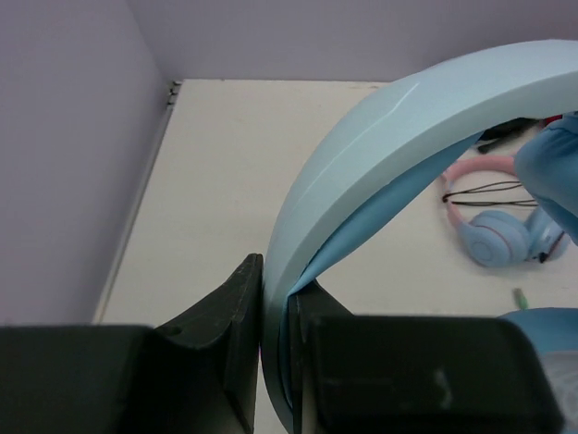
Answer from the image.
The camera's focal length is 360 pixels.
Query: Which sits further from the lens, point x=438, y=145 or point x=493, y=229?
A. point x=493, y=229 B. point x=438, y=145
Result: A. point x=493, y=229
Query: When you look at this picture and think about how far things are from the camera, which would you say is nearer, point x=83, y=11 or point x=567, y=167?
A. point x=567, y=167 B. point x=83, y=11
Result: A. point x=567, y=167
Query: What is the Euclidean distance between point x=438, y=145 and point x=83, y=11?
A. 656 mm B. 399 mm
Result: A. 656 mm
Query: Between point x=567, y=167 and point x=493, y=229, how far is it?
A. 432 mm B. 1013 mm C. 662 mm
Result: A. 432 mm
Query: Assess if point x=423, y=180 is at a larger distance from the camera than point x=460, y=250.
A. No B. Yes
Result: A. No
